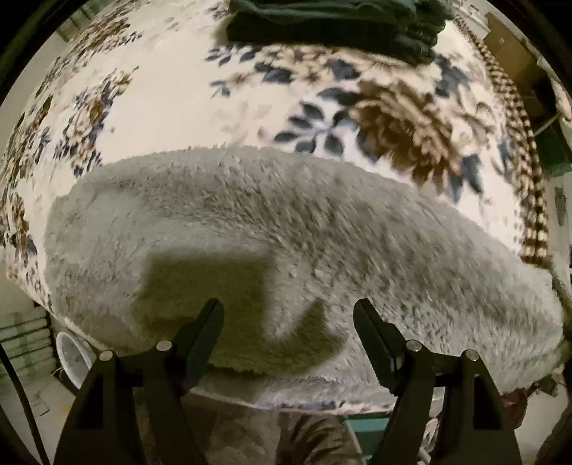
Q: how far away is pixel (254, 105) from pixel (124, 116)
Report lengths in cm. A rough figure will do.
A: 18 cm
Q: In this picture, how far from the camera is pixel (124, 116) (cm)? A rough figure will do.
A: 19 cm
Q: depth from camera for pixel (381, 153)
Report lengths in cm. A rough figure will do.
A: 20 cm
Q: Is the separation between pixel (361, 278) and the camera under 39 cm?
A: Yes
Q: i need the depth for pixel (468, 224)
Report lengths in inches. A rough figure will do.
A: 7 in
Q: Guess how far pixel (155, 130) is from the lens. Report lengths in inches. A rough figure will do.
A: 8 in
